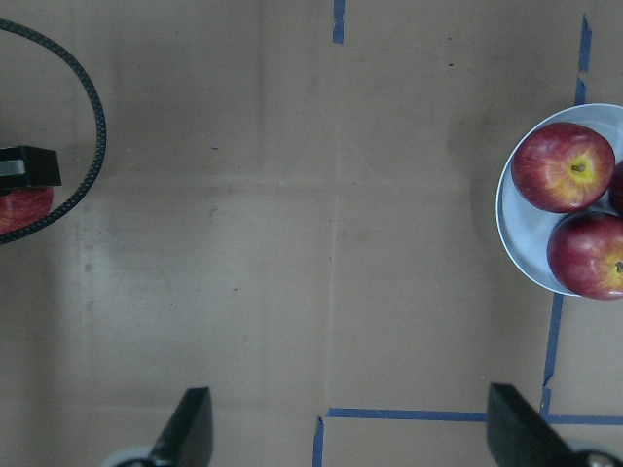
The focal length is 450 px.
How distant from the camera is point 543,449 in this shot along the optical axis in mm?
110

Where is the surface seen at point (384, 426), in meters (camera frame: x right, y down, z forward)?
(0.070, 0.207, 0.473)

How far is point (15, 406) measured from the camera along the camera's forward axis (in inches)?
18.40

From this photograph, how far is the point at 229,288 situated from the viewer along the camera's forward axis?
453mm

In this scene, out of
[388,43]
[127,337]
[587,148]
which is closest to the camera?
[587,148]

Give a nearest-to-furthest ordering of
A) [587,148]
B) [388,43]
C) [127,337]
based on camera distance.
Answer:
[587,148], [388,43], [127,337]

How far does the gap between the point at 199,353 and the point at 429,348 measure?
0.777ft

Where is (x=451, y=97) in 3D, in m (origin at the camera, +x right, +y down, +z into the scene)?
(0.128, -0.127, 0.430)

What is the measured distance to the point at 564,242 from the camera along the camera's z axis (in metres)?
0.41

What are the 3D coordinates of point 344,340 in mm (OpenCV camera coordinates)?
(27, 112, 461)

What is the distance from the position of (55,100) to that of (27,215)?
13.7cm

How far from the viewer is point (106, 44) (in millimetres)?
421

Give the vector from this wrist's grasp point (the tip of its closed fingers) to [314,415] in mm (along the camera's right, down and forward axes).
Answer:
(-14, 134, 312)

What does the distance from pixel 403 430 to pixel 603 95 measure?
39.0cm

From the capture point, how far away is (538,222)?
43.9cm

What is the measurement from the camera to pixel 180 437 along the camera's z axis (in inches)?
4.52

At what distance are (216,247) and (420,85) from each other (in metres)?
0.25

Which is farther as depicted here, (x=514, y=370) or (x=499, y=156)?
(x=514, y=370)

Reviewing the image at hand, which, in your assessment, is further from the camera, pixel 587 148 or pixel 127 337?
pixel 127 337

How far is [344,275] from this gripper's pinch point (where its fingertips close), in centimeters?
29.3

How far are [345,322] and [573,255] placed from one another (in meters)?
0.22

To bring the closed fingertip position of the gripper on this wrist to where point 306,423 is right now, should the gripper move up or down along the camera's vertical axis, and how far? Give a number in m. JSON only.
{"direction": "down", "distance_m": 0.143}

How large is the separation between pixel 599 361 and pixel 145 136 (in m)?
0.51

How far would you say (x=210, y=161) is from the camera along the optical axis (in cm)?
43.6

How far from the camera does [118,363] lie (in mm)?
462

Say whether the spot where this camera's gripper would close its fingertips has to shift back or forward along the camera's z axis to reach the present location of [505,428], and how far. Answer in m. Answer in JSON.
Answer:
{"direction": "back", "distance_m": 0.028}

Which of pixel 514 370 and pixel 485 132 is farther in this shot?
pixel 514 370
